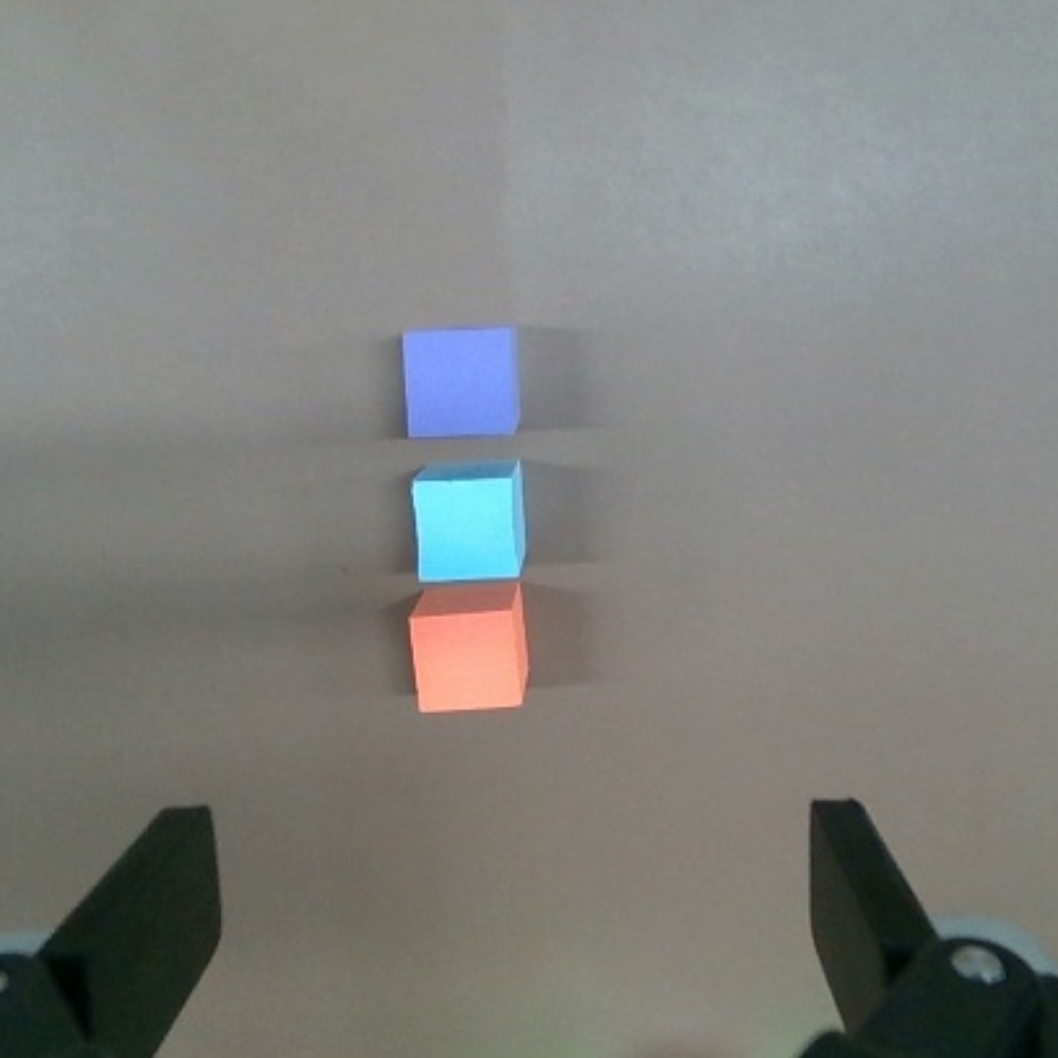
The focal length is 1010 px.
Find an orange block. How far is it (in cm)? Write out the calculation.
Pixel: (466, 630)
Endpoints: (414, 649), (526, 643)
Size in the image = √((526 - 414)² + (649 - 643)²) = 112 px
Physical size ≈ 6.6 cm
Distance = focal length × physical size / size in the image = 1010 × 6.6 / 112 = 59.5 cm
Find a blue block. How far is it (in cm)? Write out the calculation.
Pixel: (466, 503)
Endpoints: (417, 523), (524, 518)
Size in the image = √((524 - 417)² + (523 - 518)²) = 107 px
Physical size ≈ 6.1 cm
Distance = focal length × physical size / size in the image = 1010 × 6.1 / 107 = 57.6 cm
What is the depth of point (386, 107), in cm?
59.9
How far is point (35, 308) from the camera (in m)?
0.624
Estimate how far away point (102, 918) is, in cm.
12.1
